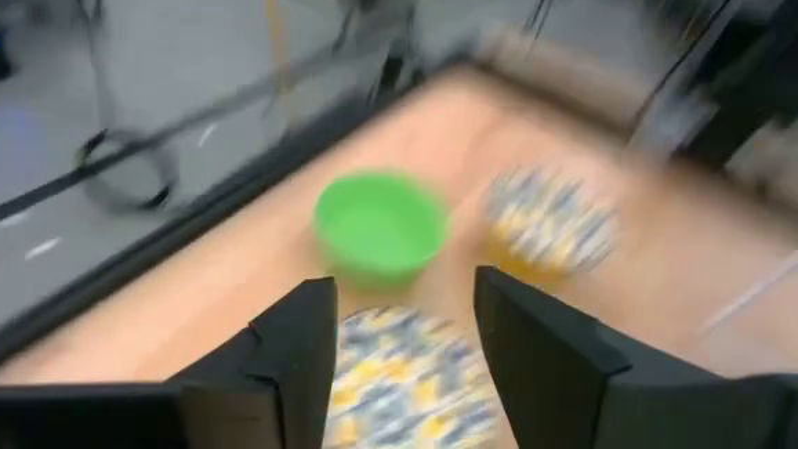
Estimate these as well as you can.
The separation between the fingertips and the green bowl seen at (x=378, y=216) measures 35.2 cm.
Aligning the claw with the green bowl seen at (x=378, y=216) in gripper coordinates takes 0.8 cm to the right and 11.2 cm down.
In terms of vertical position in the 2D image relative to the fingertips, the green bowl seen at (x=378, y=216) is further up.
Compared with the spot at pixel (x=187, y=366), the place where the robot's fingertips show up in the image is higher.
